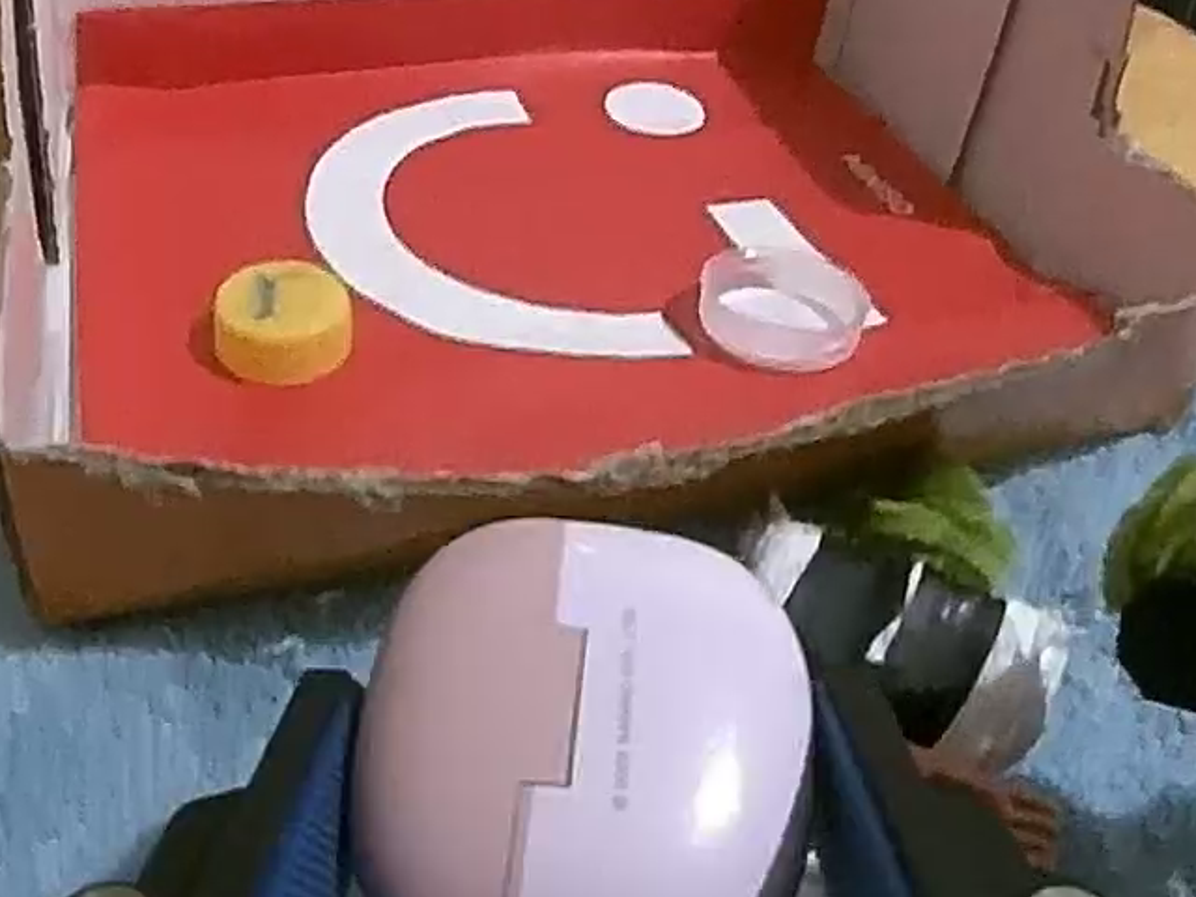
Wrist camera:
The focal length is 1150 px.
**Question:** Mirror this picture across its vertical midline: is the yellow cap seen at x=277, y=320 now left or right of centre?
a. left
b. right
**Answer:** b. right

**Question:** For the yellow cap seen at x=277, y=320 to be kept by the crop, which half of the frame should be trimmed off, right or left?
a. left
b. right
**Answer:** b. right

